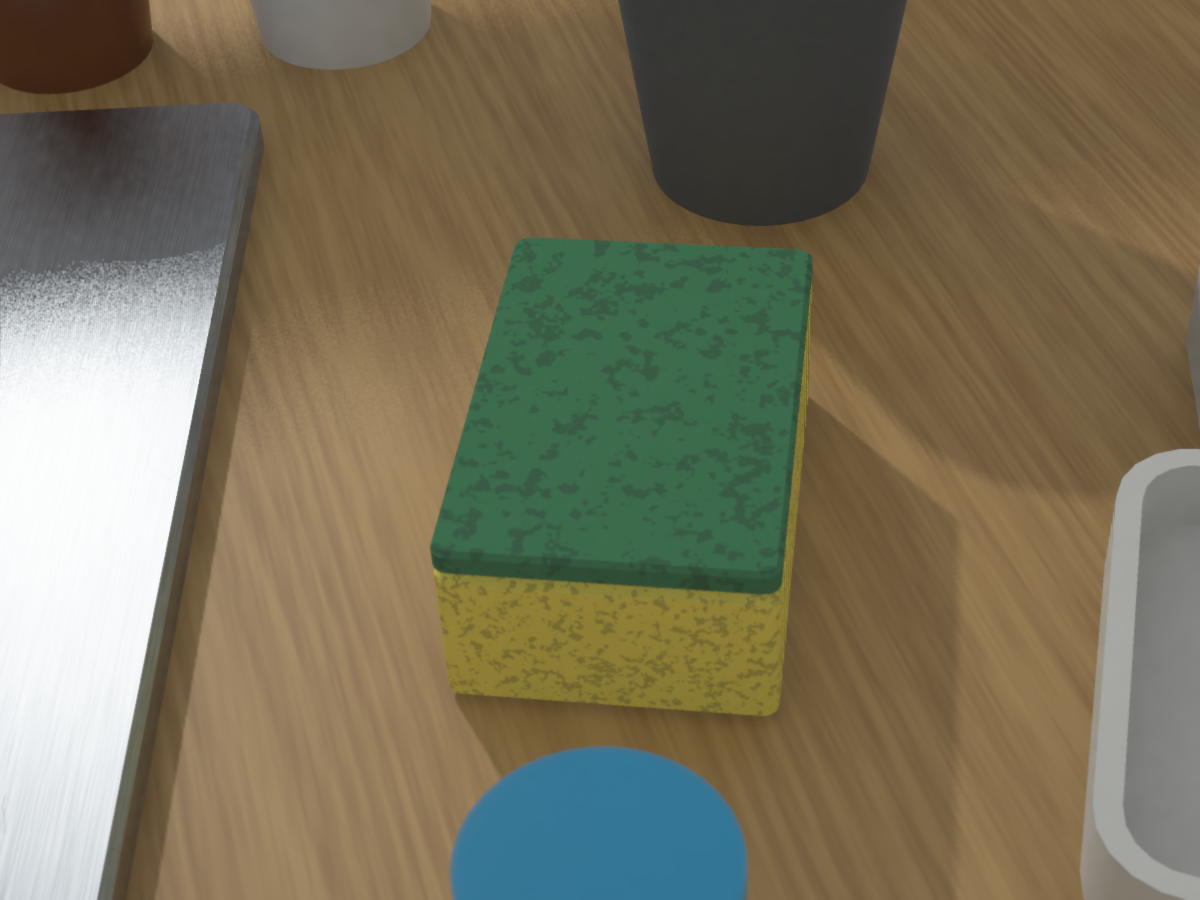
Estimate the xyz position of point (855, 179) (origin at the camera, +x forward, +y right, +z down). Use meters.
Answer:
(0.516, 0.065, -0.069)

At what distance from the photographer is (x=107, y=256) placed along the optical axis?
495mm

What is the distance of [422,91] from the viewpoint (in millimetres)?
568

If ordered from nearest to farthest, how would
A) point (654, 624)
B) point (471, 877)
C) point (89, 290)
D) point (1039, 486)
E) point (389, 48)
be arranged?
point (471, 877) → point (654, 624) → point (1039, 486) → point (89, 290) → point (389, 48)

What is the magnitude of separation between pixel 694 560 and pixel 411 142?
219 mm

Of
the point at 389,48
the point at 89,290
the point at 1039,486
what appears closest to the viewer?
the point at 1039,486

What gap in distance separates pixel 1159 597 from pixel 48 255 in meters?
0.273

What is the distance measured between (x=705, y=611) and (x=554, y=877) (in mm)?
171

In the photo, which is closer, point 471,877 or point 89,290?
point 471,877

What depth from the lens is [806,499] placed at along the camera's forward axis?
43.7cm

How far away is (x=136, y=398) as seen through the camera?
454mm

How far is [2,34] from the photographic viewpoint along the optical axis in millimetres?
563

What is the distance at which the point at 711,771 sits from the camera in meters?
0.383

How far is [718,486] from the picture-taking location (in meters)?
0.383

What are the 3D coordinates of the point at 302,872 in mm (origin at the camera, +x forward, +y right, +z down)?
(370, -54, 77)

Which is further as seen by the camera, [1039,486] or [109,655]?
[1039,486]

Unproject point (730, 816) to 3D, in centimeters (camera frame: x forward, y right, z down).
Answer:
(20.8, 1.3, 3.8)

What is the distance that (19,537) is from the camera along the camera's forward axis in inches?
16.61

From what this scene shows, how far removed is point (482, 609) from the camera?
1.249 ft

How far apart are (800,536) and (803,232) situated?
0.109 metres

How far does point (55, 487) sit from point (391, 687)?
90mm

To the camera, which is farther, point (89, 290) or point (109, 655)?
point (89, 290)

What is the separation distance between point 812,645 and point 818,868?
0.178 ft
